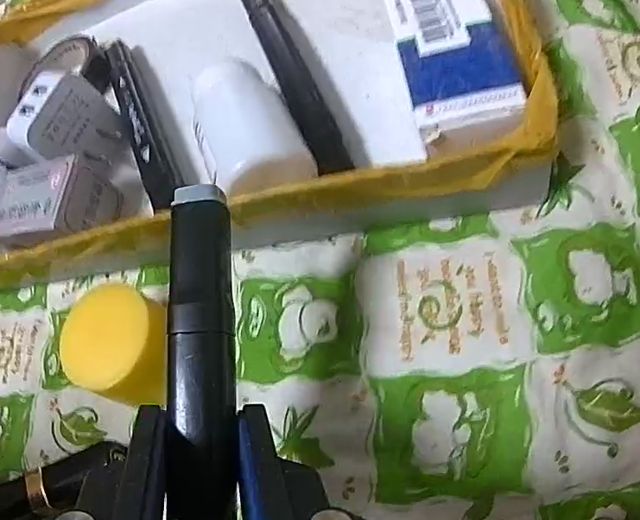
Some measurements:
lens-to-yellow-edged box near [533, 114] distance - 137 millimetres
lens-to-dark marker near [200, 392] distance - 107 millimetres
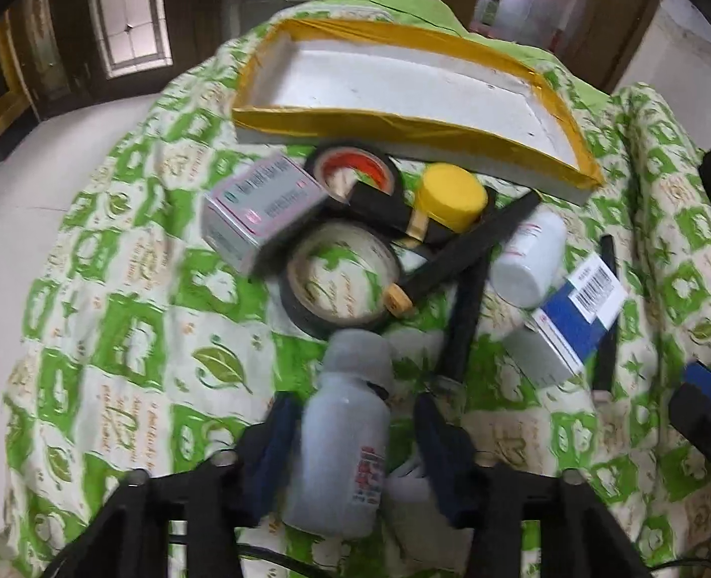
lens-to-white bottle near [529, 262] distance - 142 millimetres
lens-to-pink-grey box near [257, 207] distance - 116 millimetres
